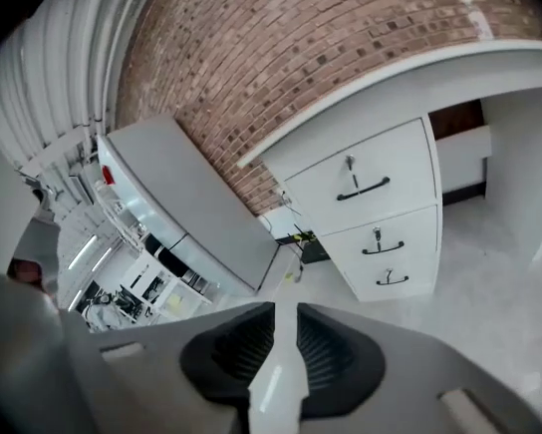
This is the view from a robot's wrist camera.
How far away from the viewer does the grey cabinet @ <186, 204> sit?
94.9cm

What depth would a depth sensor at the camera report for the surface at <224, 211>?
114.5cm

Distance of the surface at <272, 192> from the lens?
117.4cm

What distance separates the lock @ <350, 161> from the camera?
25.7cm

